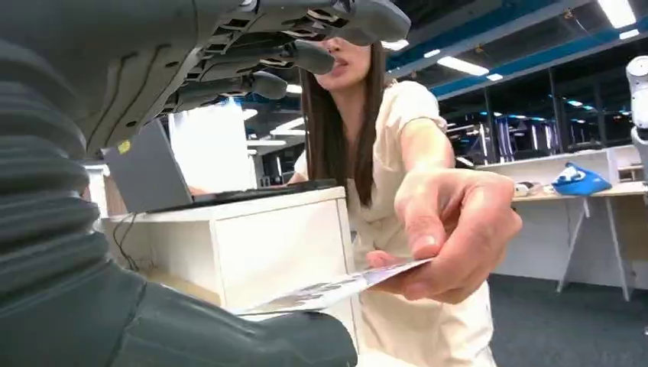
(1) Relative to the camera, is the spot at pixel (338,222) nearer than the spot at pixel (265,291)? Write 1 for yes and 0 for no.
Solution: 0
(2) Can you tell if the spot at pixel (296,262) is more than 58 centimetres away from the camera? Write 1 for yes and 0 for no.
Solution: 0
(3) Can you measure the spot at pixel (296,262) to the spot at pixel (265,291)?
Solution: About 5.6 centimetres.
